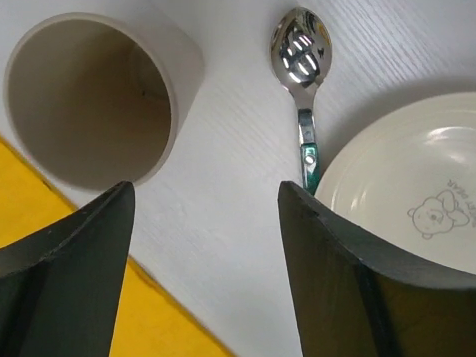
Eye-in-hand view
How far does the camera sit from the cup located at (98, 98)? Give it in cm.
It's 25.4 centimetres away.
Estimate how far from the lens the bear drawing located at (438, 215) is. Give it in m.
0.300 metres.
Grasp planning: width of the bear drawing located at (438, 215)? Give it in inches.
The bear drawing located at (438, 215): about 1.4 inches.
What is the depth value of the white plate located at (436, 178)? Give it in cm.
I'd say 29.1 centimetres.
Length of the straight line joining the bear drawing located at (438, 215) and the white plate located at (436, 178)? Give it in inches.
The distance is about 1.2 inches.
